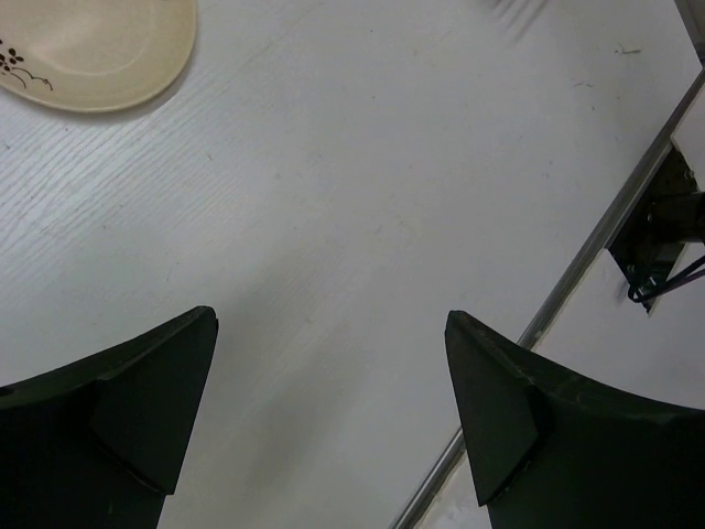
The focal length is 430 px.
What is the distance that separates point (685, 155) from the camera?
0.586m

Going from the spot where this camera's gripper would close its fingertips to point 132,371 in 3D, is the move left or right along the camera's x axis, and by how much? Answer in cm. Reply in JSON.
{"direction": "left", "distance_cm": 4.1}

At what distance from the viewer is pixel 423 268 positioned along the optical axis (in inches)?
16.25

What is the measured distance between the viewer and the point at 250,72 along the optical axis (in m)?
0.337

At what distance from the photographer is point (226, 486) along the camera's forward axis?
34.1cm

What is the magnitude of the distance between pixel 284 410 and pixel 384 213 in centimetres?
19.2

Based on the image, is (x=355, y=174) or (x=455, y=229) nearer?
(x=355, y=174)

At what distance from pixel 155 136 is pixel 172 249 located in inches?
3.25

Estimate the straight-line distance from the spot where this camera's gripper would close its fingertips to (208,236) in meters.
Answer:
0.208

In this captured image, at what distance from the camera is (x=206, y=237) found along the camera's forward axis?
0.328 meters

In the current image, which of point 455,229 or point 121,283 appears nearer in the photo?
point 121,283

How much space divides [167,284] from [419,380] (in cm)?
24.4

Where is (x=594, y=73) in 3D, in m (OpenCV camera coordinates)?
(0.296, -0.232, 0.507)

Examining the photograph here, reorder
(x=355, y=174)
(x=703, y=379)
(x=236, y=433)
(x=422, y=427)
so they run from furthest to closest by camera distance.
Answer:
(x=703, y=379)
(x=422, y=427)
(x=355, y=174)
(x=236, y=433)

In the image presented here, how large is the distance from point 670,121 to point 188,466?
0.704 metres

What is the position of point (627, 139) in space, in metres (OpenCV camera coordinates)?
(0.356, -0.162, 0.538)

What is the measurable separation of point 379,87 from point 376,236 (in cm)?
13.3

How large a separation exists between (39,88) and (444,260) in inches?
13.69

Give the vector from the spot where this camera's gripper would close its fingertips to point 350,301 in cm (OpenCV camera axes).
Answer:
(1.1, 1.2, 23.2)

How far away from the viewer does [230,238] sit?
336 mm

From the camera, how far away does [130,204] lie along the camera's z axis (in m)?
0.305

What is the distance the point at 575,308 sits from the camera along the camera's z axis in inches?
19.71

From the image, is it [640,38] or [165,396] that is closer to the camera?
[165,396]

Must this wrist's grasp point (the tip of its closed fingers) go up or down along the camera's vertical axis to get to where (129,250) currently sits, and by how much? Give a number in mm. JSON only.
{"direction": "up", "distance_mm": 30}

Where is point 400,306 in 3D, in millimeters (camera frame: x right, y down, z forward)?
(52, 36, 404)

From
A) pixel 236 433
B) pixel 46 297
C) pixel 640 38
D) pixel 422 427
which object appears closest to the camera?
pixel 46 297

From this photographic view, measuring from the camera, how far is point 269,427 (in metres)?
0.355
